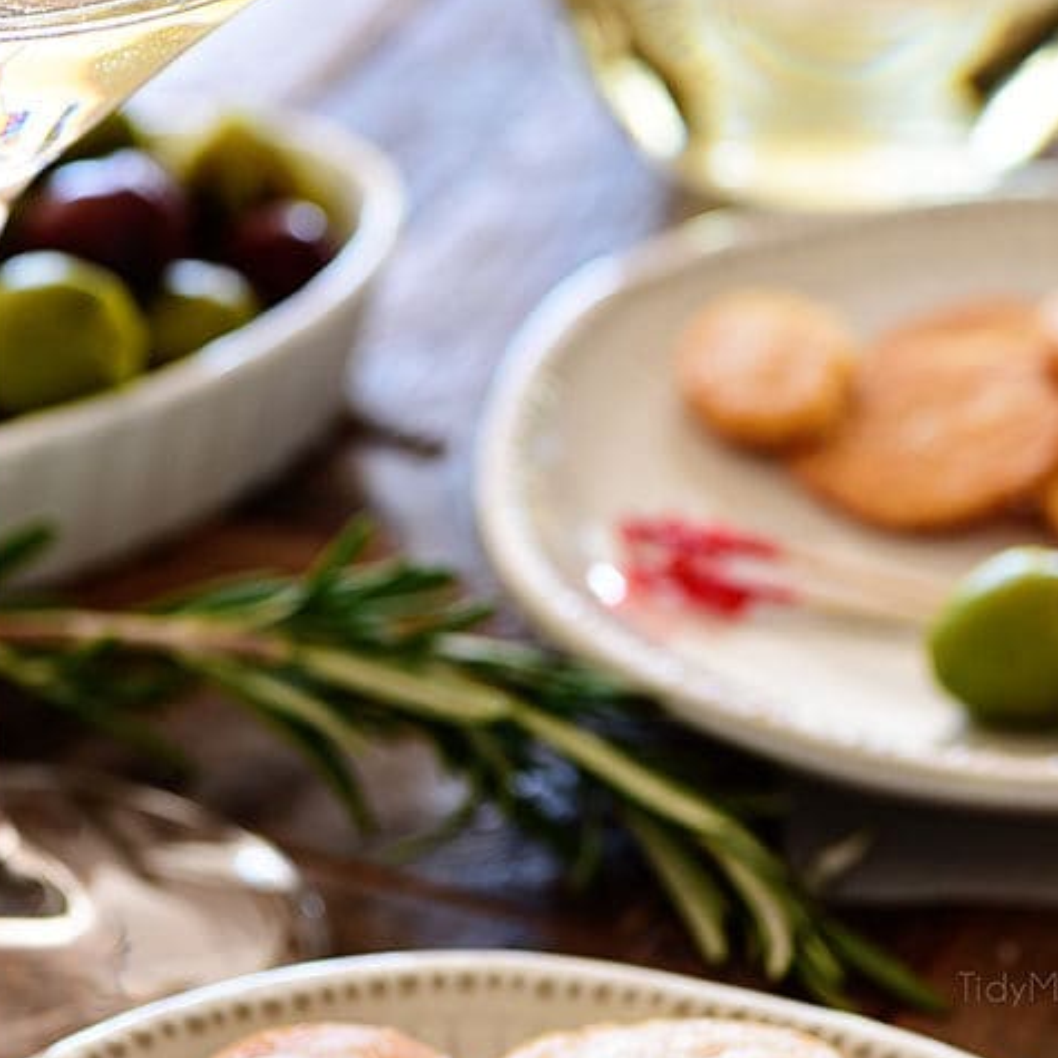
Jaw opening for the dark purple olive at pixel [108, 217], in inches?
0.7 inches

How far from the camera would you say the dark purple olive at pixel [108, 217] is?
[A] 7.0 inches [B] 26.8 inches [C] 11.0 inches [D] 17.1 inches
[B]

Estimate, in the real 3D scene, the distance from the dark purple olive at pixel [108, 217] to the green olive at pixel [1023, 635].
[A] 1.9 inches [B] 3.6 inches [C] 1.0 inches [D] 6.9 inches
[D]

